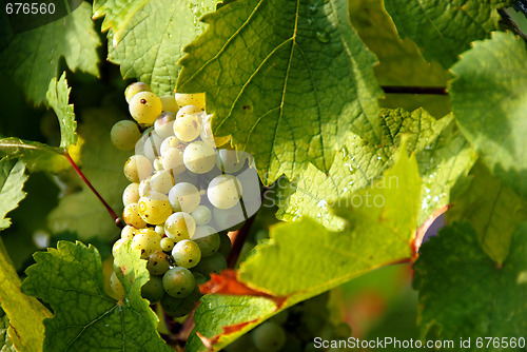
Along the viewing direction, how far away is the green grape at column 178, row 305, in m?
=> 0.336 m
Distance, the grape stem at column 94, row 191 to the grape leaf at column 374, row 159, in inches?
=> 5.2 in
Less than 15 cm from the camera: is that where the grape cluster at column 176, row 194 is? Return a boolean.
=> false
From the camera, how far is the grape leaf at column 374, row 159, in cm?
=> 33.2 cm
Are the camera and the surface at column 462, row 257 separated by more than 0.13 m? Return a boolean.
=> true
